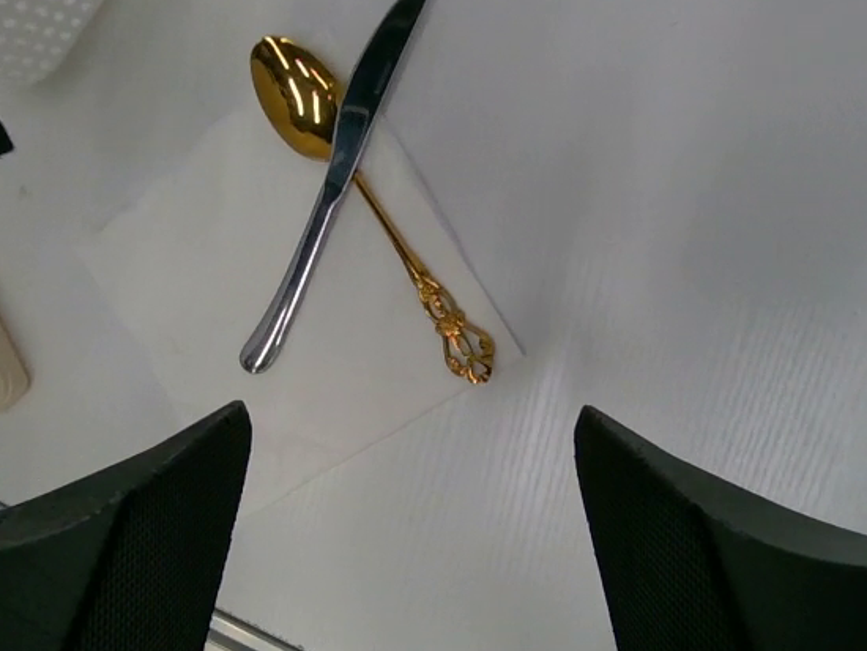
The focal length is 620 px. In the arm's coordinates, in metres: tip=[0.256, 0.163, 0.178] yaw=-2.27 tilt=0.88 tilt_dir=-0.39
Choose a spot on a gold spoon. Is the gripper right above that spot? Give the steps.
Gold spoon: at (298, 90)
Going straight down, the gripper lands at: (530, 364)
Error right in the image: about -0.113 m
Error up in the image: about 0.134 m
Image right, in the arm's axes = (cos(yaw), sin(yaw)) = (cos(-2.27), sin(-2.27)) = (-0.644, -0.765)
Image up, in the arm's axes = (-sin(yaw), cos(yaw)) = (0.765, -0.644)
Move = error right * image right + error up * image up = -0.113 * (-0.644, -0.765) + 0.134 * (0.765, -0.644) = (0.175, 0.000) m
Goal = tip + move = (0.256, 0.163) + (0.175, 0.000) = (0.431, 0.163) m
Distance to move = sqrt(0.175^2 + 0.000^2) = 0.175 m
Lined up (within 0.02 m)? 0.175 >= 0.02, so no
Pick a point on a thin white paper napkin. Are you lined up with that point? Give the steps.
Thin white paper napkin: at (189, 267)
Going straight down, the gripper lands at: (530, 364)
Error right in the image: about -0.200 m
Error up in the image: about 0.050 m
Image right, in the arm's axes = (cos(yaw), sin(yaw)) = (cos(-2.27), sin(-2.27)) = (-0.644, -0.765)
Image up, in the arm's axes = (-sin(yaw), cos(yaw)) = (0.765, -0.644)
Move = error right * image right + error up * image up = -0.200 * (-0.644, -0.765) + 0.050 * (0.765, -0.644) = (0.167, 0.121) m
Goal = tip + move = (0.256, 0.163) + (0.167, 0.121) = (0.423, 0.284) m
Distance to move = sqrt(0.167^2 + 0.121^2) = 0.206 m
Lined up (within 0.02 m)? 0.206 >= 0.02, so no
